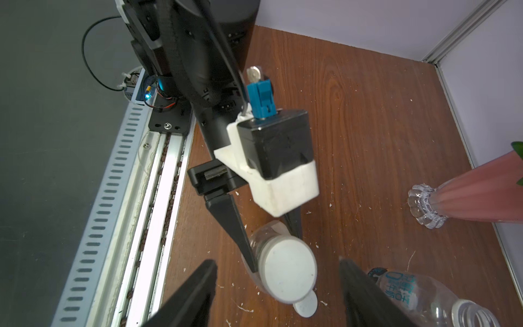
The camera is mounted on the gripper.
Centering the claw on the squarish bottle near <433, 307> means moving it 7.6 inches right and 6.0 inches down.
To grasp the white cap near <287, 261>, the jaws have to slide right.
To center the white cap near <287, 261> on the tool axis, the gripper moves 0.5 inches right and 1.6 inches down.
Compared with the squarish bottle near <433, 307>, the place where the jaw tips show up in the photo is higher.
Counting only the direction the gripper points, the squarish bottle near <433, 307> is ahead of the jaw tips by 2.5 inches.
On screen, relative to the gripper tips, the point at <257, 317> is lower.
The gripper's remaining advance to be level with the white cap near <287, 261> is 1.4 inches.
